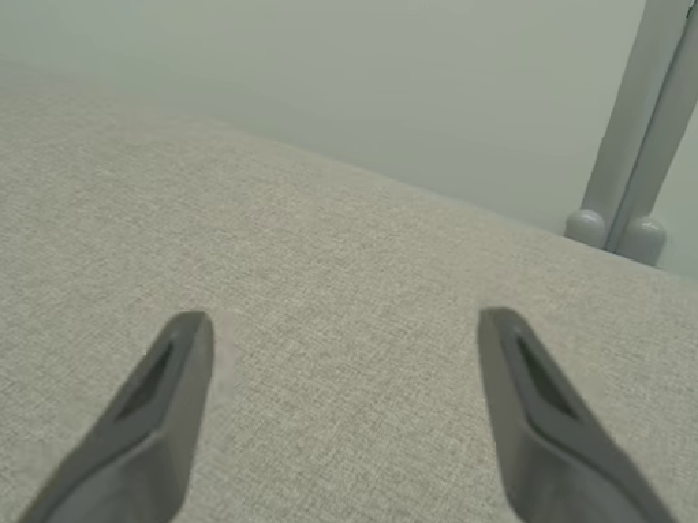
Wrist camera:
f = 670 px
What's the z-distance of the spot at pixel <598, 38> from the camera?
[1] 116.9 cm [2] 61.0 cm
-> 2
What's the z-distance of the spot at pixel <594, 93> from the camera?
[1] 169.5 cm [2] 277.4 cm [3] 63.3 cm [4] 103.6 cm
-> 3
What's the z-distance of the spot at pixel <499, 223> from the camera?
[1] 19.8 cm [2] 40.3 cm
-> 2
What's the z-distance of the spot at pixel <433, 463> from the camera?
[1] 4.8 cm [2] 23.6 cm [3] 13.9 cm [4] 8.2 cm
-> 2
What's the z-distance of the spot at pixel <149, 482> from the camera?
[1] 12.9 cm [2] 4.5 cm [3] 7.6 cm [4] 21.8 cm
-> 3
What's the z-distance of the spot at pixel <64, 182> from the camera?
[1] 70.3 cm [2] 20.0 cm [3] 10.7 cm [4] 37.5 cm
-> 4
